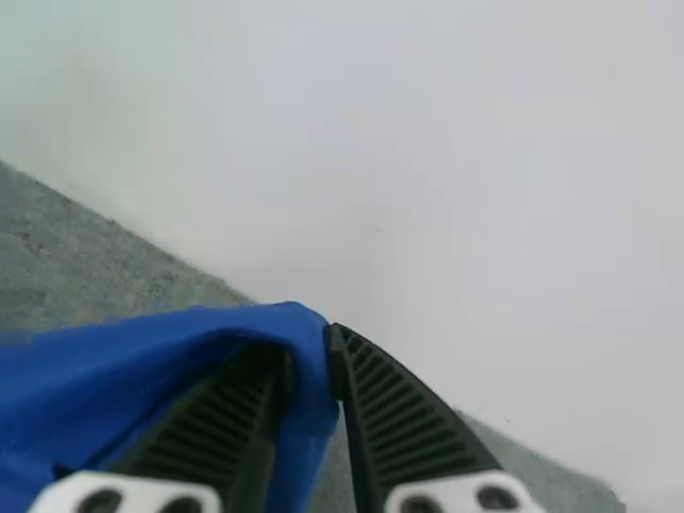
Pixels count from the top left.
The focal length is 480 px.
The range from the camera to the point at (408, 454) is 8.7cm.
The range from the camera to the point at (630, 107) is 28.9cm.
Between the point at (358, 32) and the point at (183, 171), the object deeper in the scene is the point at (183, 171).
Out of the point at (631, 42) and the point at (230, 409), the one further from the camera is the point at (631, 42).
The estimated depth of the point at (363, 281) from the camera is 40.1cm.
